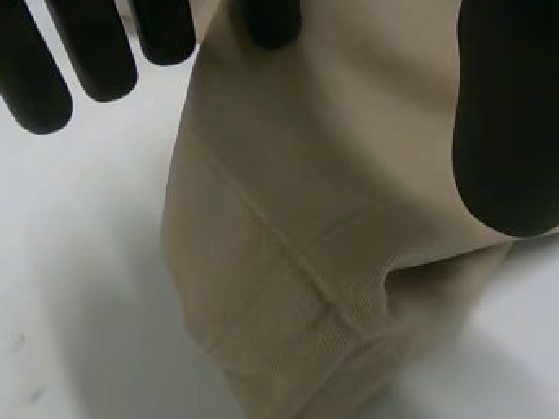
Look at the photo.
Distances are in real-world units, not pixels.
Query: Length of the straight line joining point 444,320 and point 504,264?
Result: 25 millimetres
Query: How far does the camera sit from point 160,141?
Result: 264 millimetres
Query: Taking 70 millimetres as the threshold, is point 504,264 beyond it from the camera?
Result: yes
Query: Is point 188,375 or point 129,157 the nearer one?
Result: point 188,375
